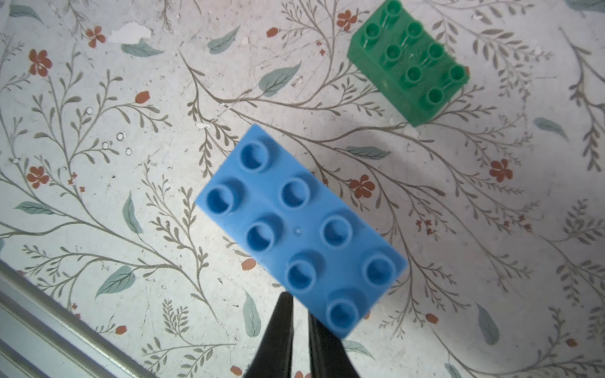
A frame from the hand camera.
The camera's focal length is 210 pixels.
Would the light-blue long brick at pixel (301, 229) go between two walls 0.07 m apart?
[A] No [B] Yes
B
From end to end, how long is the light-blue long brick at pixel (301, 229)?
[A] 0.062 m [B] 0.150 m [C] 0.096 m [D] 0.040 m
A
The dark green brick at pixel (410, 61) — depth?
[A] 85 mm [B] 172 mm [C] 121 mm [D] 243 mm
C
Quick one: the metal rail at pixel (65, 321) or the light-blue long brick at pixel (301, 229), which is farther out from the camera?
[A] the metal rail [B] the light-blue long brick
A
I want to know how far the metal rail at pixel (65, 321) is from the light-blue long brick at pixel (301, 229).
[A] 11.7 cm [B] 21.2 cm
B
